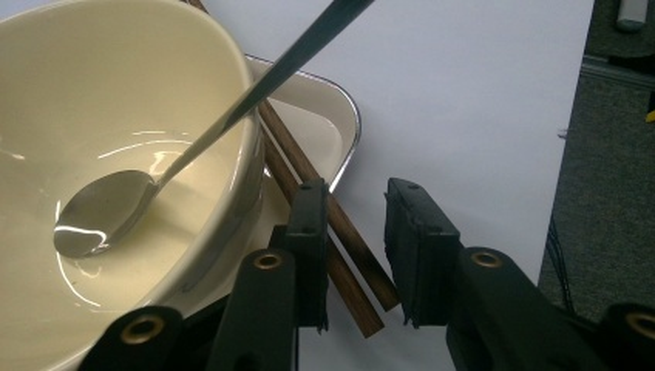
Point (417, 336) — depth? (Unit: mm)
120

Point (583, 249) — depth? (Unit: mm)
752

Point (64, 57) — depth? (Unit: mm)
123

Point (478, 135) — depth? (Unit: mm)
155

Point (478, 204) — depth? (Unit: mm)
140

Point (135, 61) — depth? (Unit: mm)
127

